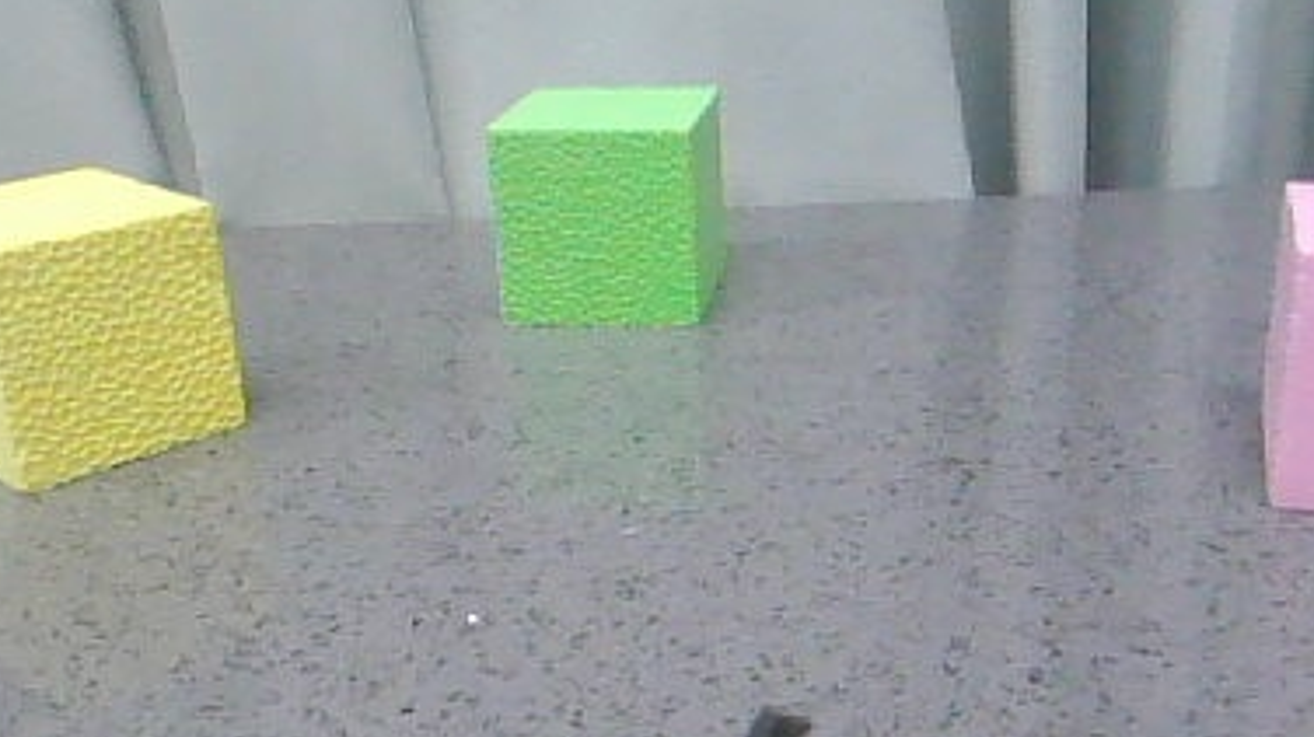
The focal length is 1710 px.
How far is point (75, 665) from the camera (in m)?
0.335
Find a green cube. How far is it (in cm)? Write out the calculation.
Pixel: (606, 172)
Opposite edges: (608, 89), (608, 323)
Span in the image = 323 − 89 = 234 px
Physical span ≈ 7.3 cm
Depth = focal length × physical span / span in the image = 1710 × 7.3 / 234 = 53.3 cm
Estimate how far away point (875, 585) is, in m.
0.353
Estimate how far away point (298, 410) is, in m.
0.458
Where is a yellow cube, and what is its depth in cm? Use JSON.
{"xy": [54, 298], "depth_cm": 40.2}
